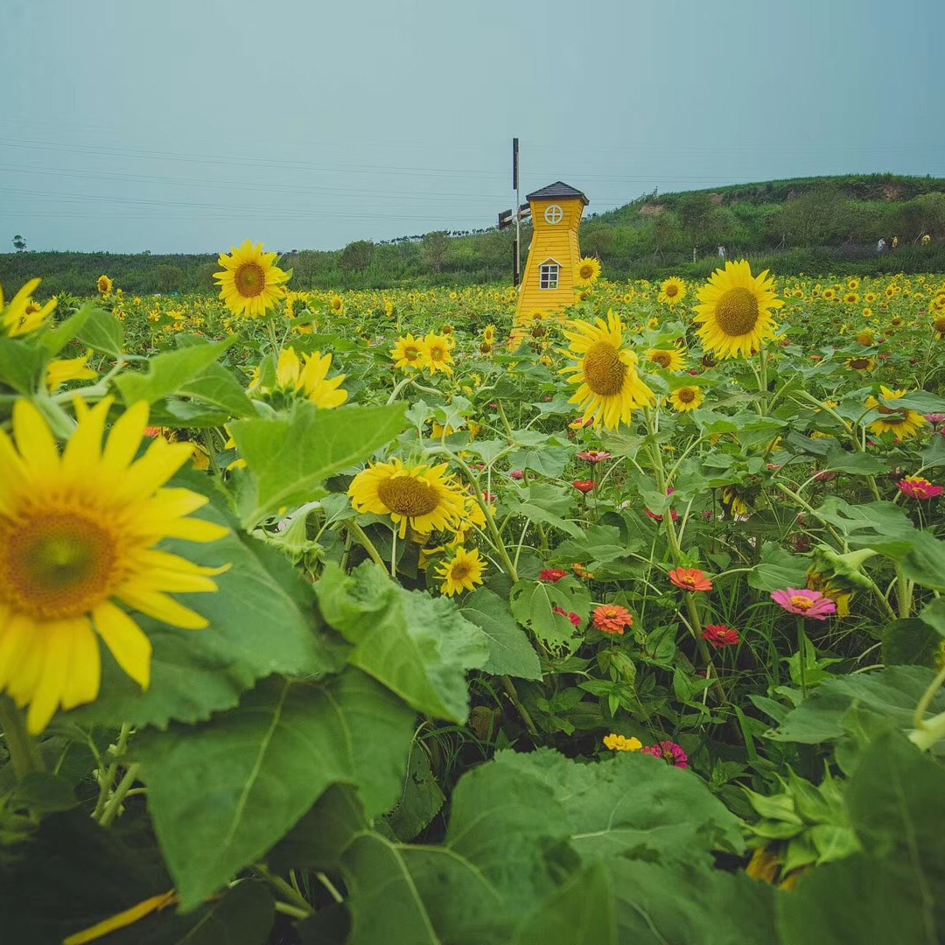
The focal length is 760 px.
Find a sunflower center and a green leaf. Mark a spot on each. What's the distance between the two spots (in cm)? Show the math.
Sunflower center: at (57, 564), depth ≈ 40.3 cm
Green leaf: at (269, 771), depth ≈ 39.4 cm
Difference across the image ≈ 15.6 cm
Depth difference = 40.3 − 39.4 = 0.9 cm
Straight-line distance = √(difference across the image² + depth difference²) = √(15.6² + 0.9²) = 15.6 cm
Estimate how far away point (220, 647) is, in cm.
40.3
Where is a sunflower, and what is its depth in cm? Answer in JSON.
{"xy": [45, 560], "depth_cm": 40.1}
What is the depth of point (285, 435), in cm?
49.7
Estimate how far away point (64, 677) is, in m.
0.395
